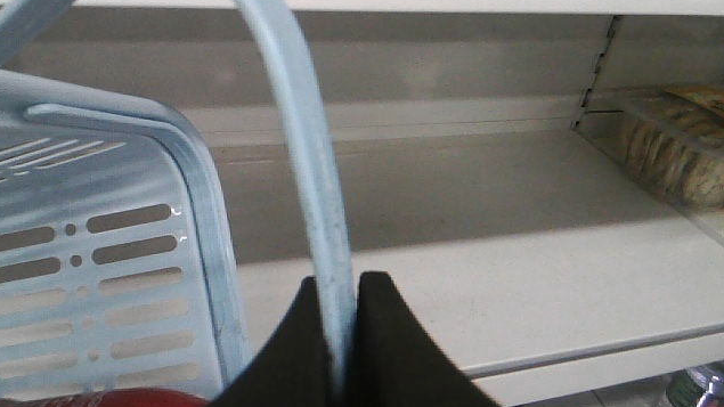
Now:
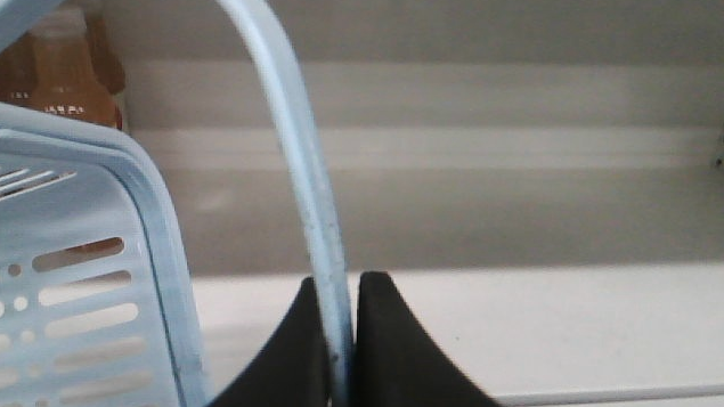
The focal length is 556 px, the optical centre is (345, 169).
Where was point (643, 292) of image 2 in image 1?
[505, 264]
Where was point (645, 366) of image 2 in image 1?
[502, 340]
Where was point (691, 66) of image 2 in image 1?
[559, 35]
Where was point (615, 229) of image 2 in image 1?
[485, 198]
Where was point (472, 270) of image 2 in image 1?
[354, 254]
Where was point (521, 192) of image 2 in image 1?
[404, 162]
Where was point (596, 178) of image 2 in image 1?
[473, 143]
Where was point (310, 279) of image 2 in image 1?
on the gripper
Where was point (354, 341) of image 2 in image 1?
on the gripper
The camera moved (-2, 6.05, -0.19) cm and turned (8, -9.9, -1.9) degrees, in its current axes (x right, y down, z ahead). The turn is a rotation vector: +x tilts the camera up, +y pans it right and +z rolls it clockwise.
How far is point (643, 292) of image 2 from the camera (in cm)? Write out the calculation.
In image 1: (505, 264)
Lens distortion: small
Corrected for the turn = (505, 264) rotated by (-8, 9.9, 1.9) degrees = (619, 364)
Disparity in y = 364 − 292 = 72 px
Pixels from centre = 364 − 169 = 195 px
Depth = (focal length × move down − pixels from centre × move ahead) / disparity = (556 × 6.05 − 195 × (-0.19)) / 72 = (3363.8 − (-37.05)) / 72 = 3400.85 / 72 = 47.2 cm
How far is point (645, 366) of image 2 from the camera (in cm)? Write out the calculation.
In image 1: (502, 340)
Lens distortion: small
Corrected for the turn = (502, 340) rotated by (-8, 9.9, 1.9) degrees = (617, 453)
Disparity in y = 453 − 366 = 87 px
Pixels from centre = 453 − 169 = 284 px
Depth = (focal length × move down − pixels from centre × move ahead) / disparity = (556 × 6.05 − 284 × (-0.19)) / 87 = (3363.8 − (-53.96)) / 87 = 3417.76 / 87 = 39.3 cm
